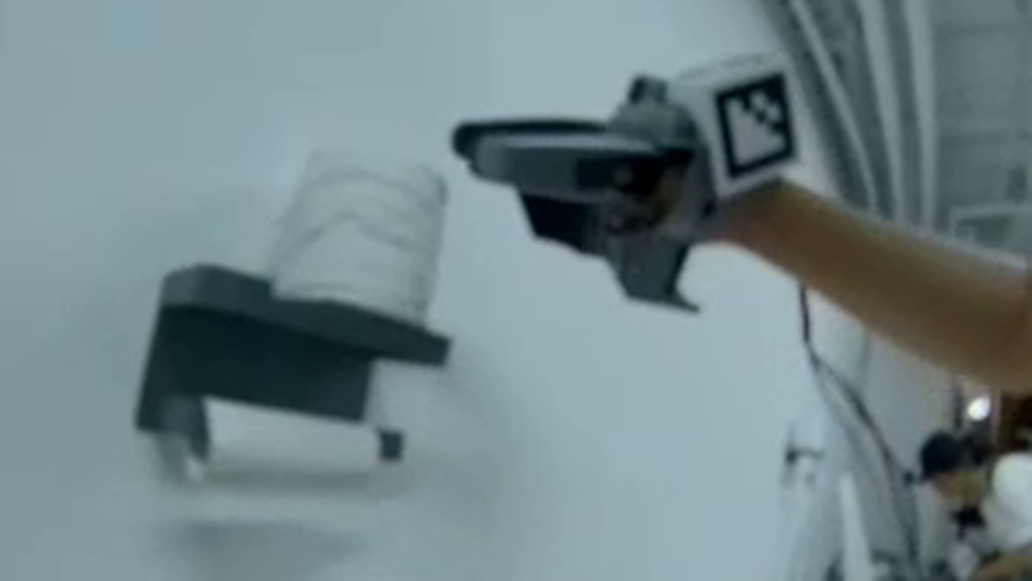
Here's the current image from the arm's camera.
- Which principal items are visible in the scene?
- White roll, dark wall-mounted holder, gripper device, forearm, cables
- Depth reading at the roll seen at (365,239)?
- About 299 millimetres.
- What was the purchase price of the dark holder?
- The purchase price of the holder cannot be determined from the photo.
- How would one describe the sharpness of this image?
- Blurry and soft
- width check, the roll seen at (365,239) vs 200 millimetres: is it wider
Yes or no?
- No.
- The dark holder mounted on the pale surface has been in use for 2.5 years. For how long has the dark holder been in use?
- 2.5 years
